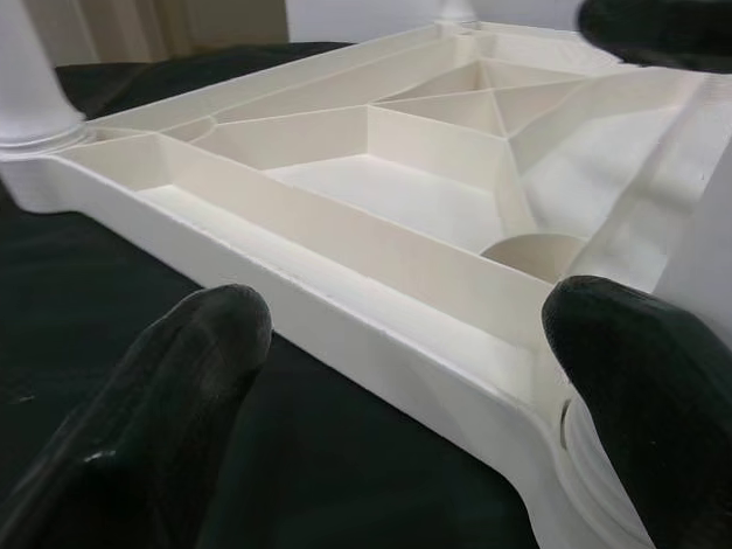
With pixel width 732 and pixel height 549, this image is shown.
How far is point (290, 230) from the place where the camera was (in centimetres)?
20.2

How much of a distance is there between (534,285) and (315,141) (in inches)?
6.84

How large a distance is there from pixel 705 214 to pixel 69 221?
24.4cm

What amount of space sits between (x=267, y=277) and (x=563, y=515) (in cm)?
9.6

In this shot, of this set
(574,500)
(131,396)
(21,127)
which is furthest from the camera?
(21,127)

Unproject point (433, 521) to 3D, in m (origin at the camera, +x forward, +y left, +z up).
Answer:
(0.117, -0.017, -0.060)

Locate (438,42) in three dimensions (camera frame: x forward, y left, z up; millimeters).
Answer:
(422, -64, 206)

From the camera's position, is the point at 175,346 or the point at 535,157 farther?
the point at 535,157

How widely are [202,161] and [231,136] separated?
4.8 cm

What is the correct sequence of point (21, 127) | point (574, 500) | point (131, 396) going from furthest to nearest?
point (21, 127)
point (574, 500)
point (131, 396)

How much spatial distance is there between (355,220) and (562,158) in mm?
147

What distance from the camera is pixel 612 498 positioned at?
0.277 feet

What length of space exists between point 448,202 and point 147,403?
0.619 ft

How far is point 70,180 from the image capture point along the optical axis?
215mm

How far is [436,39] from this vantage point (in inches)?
17.05

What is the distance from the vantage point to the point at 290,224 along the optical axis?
7.82 inches

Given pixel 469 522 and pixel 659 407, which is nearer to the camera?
pixel 659 407

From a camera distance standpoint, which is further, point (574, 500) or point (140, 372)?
point (574, 500)

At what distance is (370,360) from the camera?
0.13 m

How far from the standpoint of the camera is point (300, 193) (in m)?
0.19

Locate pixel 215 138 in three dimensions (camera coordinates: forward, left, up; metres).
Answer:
(0.253, 0.080, 0.072)

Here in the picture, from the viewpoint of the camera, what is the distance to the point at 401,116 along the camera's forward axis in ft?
0.85

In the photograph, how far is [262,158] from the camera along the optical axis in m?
0.26
